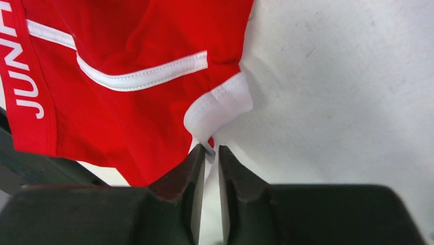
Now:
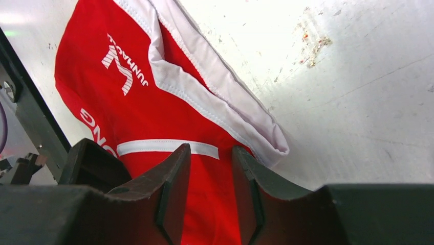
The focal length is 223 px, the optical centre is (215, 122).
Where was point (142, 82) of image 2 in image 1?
out of view
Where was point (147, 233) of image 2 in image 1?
on the gripper
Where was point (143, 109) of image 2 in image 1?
out of view
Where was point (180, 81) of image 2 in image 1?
out of view
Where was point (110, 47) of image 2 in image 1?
out of view
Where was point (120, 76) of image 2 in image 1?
out of view
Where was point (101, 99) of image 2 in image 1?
out of view
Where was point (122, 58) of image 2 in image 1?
out of view
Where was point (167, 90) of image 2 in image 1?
out of view
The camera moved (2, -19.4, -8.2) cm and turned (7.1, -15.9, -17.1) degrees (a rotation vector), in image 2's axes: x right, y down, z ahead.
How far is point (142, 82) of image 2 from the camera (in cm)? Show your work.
Match in image 1: out of view, so can't triangulate
Estimated depth ~ 16.9 cm
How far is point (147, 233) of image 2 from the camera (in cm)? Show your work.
Match in image 1: it moves with the camera, so can't triangulate
Estimated depth ~ 5.9 cm
